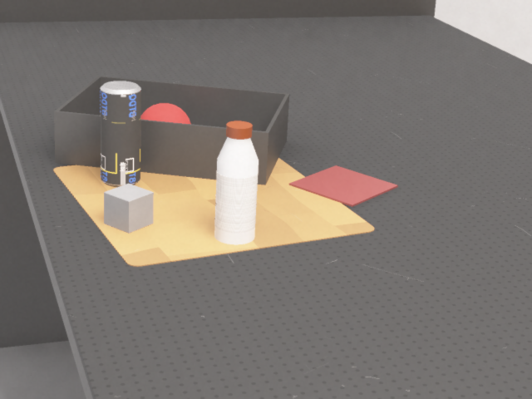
Tell me whether the tile located at <343, 185> is closer to the camera than the bottle located at <236, 186>. Reply YES or NO.
NO
How far is the can located at <120, 133> from me, looking through this camera, in cm?
138cm
is the camera less than 300cm away from the point at <237, 180>
Reply YES or NO.
YES
What's the 3D distance the point at <105, 137> to the bottle located at <236, 186>, in cm?
25cm
Can you tell how far the block located at <128, 208> is from the camera, in cm?
126cm
Depth estimate for the point at <3, 157>, please. Measure in cm.
240cm
